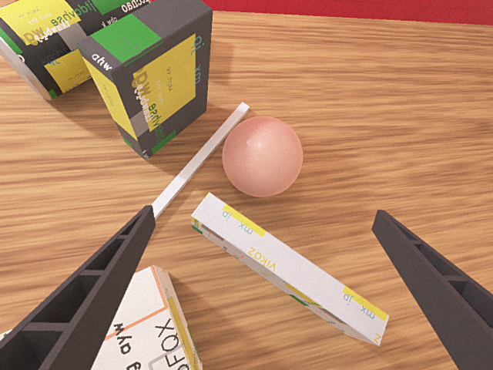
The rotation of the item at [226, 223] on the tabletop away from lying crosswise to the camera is 33 deg.
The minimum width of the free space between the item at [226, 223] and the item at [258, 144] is 0.8 inches.
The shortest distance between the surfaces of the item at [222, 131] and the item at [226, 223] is 1.1 inches.
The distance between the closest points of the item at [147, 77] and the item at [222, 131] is 0.9 inches.
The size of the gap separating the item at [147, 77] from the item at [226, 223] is 2.7 inches.
